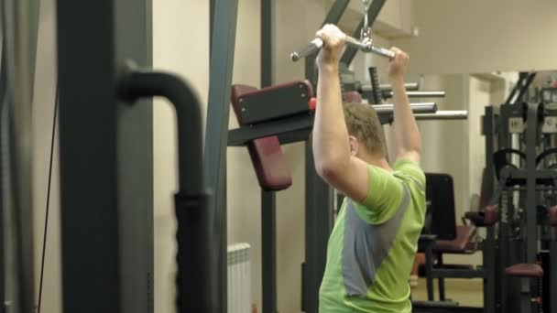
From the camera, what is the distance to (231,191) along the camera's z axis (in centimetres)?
473

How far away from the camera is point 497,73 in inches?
288

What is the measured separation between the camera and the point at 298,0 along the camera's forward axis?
224 inches

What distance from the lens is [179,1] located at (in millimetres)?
4176

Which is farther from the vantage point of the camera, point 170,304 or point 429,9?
point 429,9

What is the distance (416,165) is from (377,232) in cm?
38

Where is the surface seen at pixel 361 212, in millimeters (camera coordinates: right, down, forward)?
(218, 148, 2025)

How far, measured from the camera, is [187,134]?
0.67 meters

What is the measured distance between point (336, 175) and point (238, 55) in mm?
3137

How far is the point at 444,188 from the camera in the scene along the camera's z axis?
6020 millimetres

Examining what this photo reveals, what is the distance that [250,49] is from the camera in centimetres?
501

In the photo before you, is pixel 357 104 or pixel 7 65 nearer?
pixel 7 65

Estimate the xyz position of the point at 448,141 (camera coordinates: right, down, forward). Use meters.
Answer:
(1.69, -0.15, 7.68)

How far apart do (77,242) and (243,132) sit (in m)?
2.75

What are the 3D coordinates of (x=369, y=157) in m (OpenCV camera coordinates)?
(0.25, 0.00, 2.10)

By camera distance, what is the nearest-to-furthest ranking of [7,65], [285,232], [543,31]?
[7,65] < [285,232] < [543,31]

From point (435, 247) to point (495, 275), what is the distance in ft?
2.50

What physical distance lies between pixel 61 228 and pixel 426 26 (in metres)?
7.16

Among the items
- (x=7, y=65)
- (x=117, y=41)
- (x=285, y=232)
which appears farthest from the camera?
(x=285, y=232)

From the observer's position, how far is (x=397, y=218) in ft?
6.71

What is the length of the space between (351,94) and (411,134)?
1.43 metres

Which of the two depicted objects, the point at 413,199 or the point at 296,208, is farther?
the point at 296,208

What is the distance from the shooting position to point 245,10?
16.2 ft
